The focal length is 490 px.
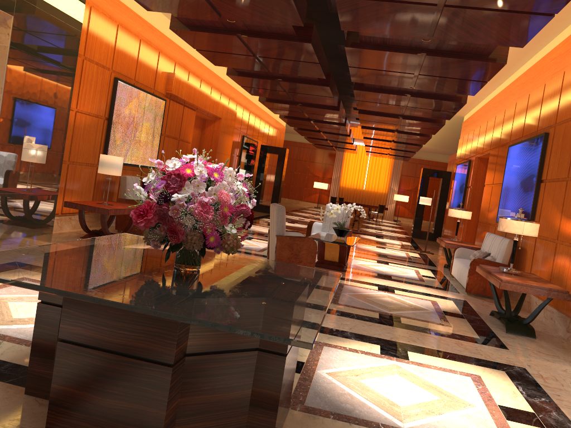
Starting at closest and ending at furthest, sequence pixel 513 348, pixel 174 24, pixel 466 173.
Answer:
pixel 513 348, pixel 174 24, pixel 466 173

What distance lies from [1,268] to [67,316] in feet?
1.15

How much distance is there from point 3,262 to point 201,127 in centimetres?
1169

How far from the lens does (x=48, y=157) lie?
690cm

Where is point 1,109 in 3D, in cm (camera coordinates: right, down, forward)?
(-341, -102, 594)

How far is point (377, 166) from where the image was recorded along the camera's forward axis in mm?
28925

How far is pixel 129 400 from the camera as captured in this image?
2.02m

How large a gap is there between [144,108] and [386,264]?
552cm

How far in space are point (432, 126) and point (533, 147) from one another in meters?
5.24

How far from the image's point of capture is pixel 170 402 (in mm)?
2026

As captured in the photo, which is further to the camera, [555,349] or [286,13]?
[286,13]

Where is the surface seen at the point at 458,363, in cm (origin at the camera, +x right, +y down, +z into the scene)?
(146, 143, 416)

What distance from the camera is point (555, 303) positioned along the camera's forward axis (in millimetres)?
6002

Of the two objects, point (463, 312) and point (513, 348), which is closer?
point (513, 348)

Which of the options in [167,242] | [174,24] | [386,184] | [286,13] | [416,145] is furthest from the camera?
[386,184]

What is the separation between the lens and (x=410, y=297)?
669 cm

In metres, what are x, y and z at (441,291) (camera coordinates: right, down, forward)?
(2.38, 1.48, 7.54)

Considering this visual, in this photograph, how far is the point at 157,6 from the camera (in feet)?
21.1

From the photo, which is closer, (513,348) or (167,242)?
(167,242)

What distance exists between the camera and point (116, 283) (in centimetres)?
215

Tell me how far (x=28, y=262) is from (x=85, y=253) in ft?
1.33

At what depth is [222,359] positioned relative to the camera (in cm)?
223

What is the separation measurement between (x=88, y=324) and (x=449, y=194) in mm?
19835
